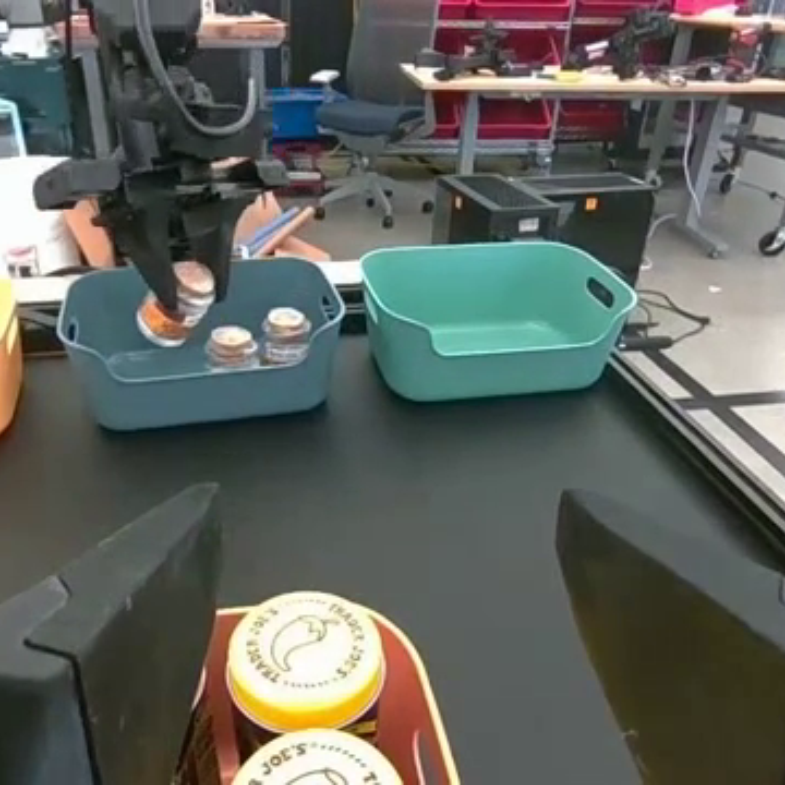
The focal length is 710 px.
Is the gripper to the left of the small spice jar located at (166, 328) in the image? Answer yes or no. no
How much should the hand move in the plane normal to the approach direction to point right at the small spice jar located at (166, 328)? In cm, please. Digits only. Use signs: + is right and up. -13, -8
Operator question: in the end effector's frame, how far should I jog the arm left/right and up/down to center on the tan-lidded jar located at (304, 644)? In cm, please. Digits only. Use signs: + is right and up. -2, -10
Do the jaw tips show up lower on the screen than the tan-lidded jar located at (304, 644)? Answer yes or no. no
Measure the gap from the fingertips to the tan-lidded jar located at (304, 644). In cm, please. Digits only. 13
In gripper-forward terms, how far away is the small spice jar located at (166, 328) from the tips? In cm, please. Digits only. 41
